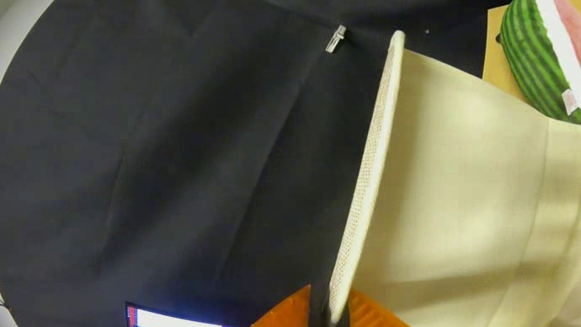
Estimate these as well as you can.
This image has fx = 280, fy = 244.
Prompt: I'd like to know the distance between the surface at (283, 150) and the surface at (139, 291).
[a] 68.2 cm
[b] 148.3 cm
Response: a

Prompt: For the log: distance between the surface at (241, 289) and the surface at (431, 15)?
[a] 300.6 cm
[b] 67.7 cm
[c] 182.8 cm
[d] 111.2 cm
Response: d

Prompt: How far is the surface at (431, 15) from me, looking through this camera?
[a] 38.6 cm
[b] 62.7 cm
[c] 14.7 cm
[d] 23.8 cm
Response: b

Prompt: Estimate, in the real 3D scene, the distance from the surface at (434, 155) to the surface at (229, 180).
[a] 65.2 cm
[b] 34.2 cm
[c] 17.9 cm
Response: a

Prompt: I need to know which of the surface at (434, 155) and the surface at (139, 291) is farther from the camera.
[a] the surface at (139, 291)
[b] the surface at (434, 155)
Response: a

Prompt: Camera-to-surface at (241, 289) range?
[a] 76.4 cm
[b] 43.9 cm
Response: a

